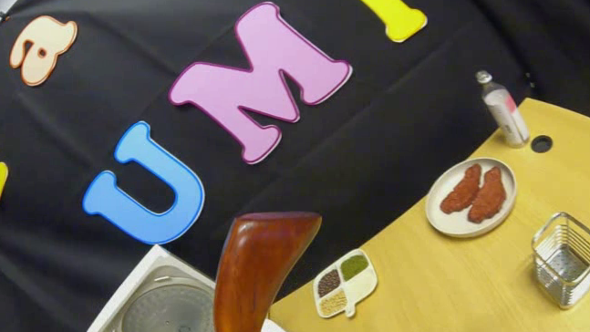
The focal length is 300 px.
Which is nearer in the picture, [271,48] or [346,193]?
[271,48]

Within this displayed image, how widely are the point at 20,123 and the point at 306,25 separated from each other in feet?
2.722

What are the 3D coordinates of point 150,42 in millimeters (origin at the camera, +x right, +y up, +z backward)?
(-325, 357, -588)

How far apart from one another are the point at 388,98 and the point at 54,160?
0.899 metres

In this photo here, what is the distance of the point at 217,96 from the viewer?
0.648m

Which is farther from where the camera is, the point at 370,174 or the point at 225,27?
the point at 370,174

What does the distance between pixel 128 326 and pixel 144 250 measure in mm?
390

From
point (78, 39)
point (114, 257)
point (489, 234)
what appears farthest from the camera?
point (114, 257)

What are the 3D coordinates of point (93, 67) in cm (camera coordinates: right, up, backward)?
(-48.6, 31.2, -57.8)

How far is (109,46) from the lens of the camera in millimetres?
573

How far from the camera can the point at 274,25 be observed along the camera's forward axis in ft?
2.027

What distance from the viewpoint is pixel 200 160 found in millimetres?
680

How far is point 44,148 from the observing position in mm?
587

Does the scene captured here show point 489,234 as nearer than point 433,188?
Yes

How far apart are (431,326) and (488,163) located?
0.386 m

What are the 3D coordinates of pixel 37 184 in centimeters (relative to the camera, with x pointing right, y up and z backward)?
(-71.5, -2.6, -58.9)

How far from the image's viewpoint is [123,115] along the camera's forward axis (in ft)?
2.042

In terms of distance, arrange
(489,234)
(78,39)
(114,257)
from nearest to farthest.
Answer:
(489,234), (78,39), (114,257)

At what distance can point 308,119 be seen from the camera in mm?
688

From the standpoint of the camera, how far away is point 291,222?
9.9cm

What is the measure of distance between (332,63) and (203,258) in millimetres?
667

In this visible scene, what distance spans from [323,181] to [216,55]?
17.01 inches

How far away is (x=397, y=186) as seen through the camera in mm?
757
